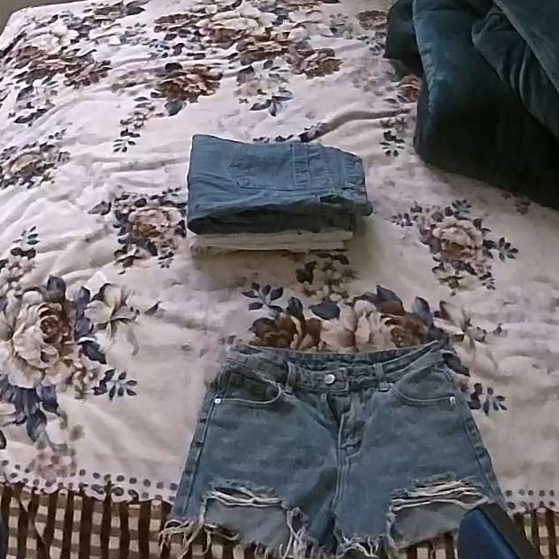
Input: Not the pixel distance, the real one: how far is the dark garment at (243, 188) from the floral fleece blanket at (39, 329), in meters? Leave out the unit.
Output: 0.439
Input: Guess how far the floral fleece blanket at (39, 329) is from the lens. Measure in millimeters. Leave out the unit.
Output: 928
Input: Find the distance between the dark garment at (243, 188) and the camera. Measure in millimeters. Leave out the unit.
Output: 950
